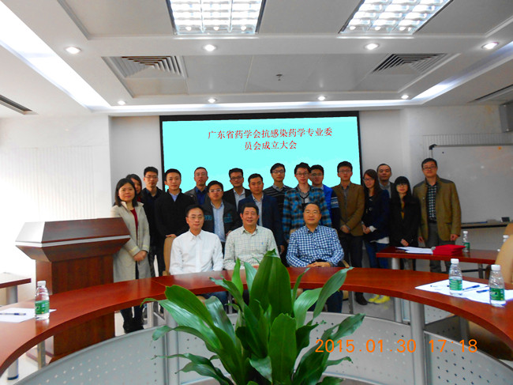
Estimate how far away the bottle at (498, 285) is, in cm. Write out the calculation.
Edge pixels: (494, 264), (498, 306)
Physical size ≈ 18.3 cm
Size in the image = √((498 − 494)² + (306 − 264)²) = 42 px
Focal length ≈ 390 px
Distance = focal length × physical size ÷ size in the image = 390 × 18.3 ÷ 42 = 169.9 cm
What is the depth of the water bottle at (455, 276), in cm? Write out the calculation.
Edge pixels: (455, 258), (455, 294)
Physical size ≈ 17.3 cm
Size in the image = 294 − 258 = 36 px
Distance = focal length × physical size ÷ size in the image = 390 × 17.3 ÷ 36 = 187.4 cm
